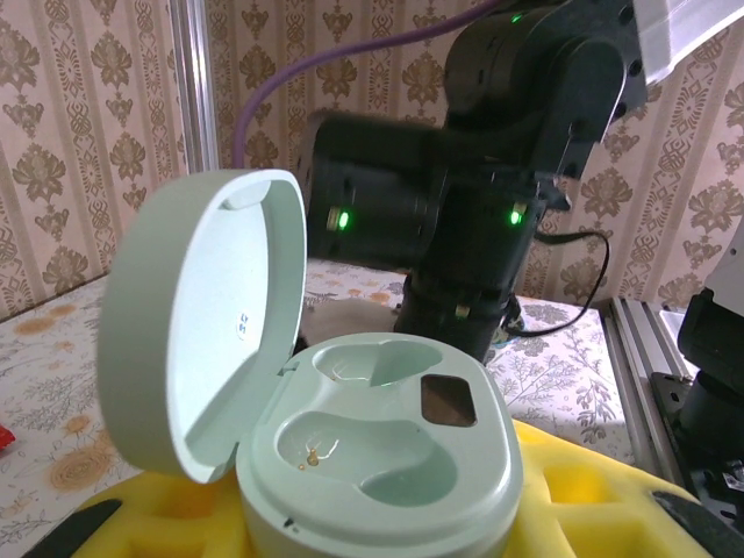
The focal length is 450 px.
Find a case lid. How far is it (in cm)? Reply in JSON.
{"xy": [204, 320], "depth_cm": 6.7}
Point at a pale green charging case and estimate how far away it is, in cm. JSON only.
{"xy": [390, 455], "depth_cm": 6.3}
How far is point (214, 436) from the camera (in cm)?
6.5
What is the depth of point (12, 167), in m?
0.539
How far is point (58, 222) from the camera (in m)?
0.606
